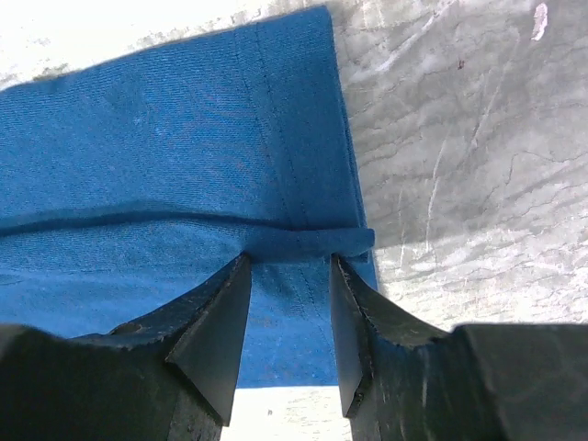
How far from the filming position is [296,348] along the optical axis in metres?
0.194

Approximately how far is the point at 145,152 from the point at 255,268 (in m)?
0.064

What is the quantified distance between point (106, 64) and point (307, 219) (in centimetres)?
8.4

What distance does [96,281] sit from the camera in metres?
0.173

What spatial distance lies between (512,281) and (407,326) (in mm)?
107

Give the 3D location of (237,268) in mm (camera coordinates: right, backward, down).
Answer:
(-22, -127, 18)

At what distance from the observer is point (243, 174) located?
0.130 metres

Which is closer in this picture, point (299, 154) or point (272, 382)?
point (299, 154)

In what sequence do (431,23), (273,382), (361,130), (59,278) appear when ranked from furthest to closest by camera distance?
(273,382) > (59,278) > (361,130) > (431,23)

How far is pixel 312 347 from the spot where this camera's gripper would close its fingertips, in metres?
0.067

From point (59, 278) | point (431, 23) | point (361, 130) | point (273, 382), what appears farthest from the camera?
point (273, 382)

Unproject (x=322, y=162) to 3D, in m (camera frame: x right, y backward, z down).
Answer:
(0.007, -0.123, -0.019)

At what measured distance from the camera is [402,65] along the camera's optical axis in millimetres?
107

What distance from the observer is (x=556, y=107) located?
0.361 feet

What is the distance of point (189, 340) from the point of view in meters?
0.072

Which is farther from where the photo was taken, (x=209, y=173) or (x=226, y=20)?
(x=209, y=173)

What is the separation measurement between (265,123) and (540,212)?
0.106m

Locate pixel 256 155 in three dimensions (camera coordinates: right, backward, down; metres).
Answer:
(-0.015, -0.125, -0.022)

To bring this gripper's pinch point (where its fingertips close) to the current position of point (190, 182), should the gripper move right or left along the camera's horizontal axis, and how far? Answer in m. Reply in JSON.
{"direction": "left", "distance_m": 0.036}

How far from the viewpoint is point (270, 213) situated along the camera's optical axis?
0.457ft

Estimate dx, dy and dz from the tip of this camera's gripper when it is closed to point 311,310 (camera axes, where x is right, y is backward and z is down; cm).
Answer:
(1.0, -2.0, 2.5)

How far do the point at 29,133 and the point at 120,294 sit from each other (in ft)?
0.283

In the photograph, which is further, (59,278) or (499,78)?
(59,278)

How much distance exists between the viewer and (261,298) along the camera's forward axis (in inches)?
6.51

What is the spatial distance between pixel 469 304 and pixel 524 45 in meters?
0.114

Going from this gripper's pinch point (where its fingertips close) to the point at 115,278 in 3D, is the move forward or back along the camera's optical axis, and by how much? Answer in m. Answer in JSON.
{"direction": "forward", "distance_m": 0.019}

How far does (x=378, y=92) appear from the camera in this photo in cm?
11.2
